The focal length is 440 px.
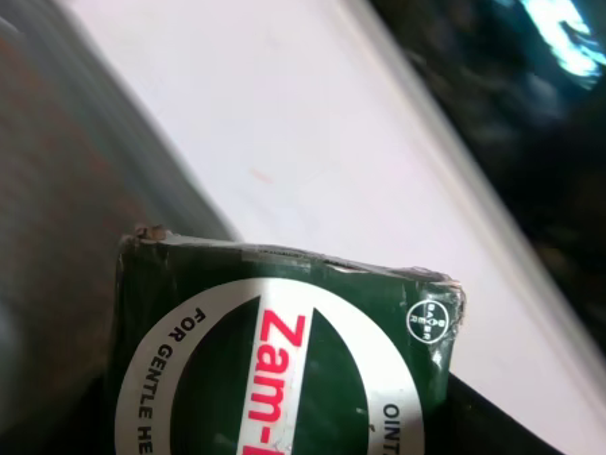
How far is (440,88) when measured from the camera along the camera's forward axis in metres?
0.481

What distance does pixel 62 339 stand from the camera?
36.1 cm

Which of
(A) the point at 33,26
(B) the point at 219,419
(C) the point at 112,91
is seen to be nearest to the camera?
(B) the point at 219,419

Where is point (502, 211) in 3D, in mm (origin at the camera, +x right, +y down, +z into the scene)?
(217, -17, 504)

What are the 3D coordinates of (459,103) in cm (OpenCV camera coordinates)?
(16.4, -13.1, 48.3)

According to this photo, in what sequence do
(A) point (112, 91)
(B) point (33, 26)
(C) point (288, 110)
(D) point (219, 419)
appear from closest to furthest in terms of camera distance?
(D) point (219, 419) < (B) point (33, 26) < (A) point (112, 91) < (C) point (288, 110)

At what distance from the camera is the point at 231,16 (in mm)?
444

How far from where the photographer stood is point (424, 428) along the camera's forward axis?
0.250 ft

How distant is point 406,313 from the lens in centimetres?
7.4

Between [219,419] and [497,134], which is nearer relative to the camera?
[219,419]

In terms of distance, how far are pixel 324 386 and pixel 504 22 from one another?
0.484 m

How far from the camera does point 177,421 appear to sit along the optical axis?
2.68 inches

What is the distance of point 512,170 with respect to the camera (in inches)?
19.55

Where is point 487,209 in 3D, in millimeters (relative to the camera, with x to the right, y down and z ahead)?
(198, -19, 497)

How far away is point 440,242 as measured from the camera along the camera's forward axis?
51.2 cm

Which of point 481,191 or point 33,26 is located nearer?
point 33,26

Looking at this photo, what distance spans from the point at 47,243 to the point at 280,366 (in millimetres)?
329

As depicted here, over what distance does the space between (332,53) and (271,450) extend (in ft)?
1.496

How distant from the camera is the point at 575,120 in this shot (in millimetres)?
471

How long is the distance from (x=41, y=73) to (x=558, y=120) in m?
0.476

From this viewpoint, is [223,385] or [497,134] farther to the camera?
[497,134]

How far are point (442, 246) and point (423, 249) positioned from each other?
0.020m

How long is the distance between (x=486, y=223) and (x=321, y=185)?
183mm
